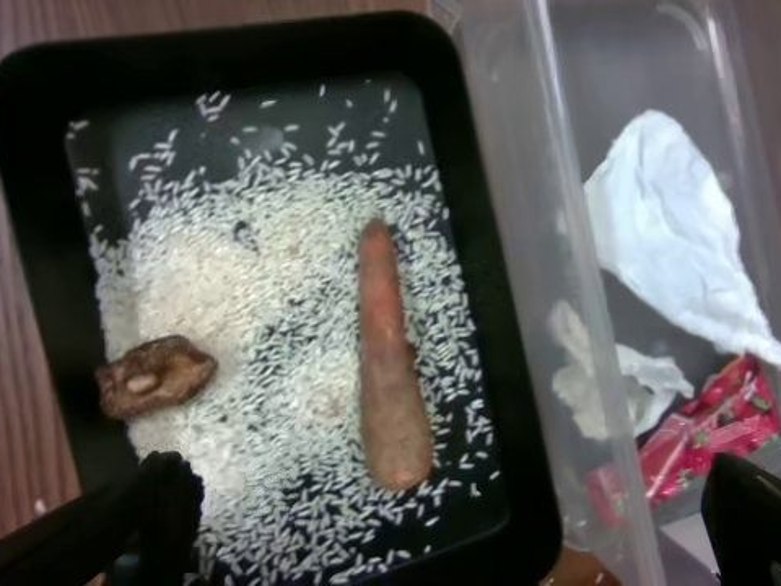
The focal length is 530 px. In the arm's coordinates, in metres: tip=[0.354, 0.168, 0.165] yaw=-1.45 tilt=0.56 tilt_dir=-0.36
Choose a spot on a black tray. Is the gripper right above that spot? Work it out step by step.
Black tray: at (57, 82)
Spot straight below the gripper: (351, 374)
Error right in the picture ~ -0.123 m
Error up in the picture ~ 0.124 m
Picture right, in the arm's axes = (cos(yaw), sin(yaw)) = (cos(-1.45), sin(-1.45)) = (0.121, -0.993)
Picture up, in the arm's axes = (-sin(yaw), cos(yaw)) = (0.993, 0.121)
Move = error right * picture right + error up * picture up = -0.123 * (0.121, -0.993) + 0.124 * (0.993, 0.121) = (0.108, 0.137) m
Target = tip + move = (0.354, 0.168) + (0.108, 0.137) = (0.462, 0.305) m
Distance to move = sqrt(0.108**2 + 0.137**2) = 0.174 m
Lined up (within 0.02 m)? 0.174 >= 0.02, so no
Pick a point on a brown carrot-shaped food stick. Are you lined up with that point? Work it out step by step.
Brown carrot-shaped food stick: at (394, 420)
Spot straight below the gripper: (351, 374)
Error right in the picture ~ 0.017 m
Error up in the picture ~ -0.018 m
Picture right, in the arm's axes = (cos(yaw), sin(yaw)) = (cos(-1.45), sin(-1.45)) = (0.121, -0.993)
Picture up, in the arm's axes = (-sin(yaw), cos(yaw)) = (0.993, 0.121)
Move = error right * picture right + error up * picture up = 0.017 * (0.121, -0.993) + (-0.018) * (0.993, 0.121) = (-0.016, -0.019) m
Target = tip + move = (0.354, 0.168) + (-0.016, -0.019) = (0.338, 0.149) m
Distance to move = sqrt((-0.016)**2 + (-0.019)**2) = 0.025 m
Lined up (within 0.02 m)? 0.025 >= 0.02, so no
